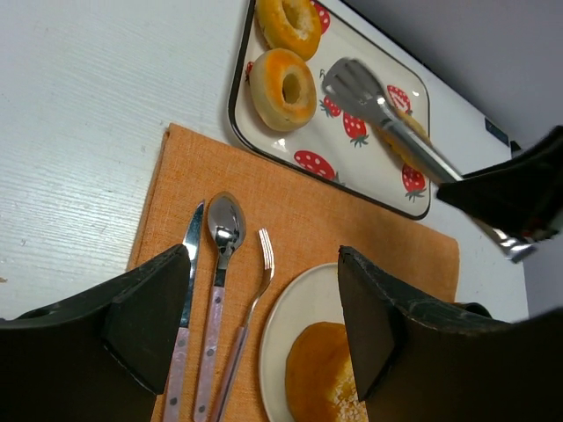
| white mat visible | no |
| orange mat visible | yes |
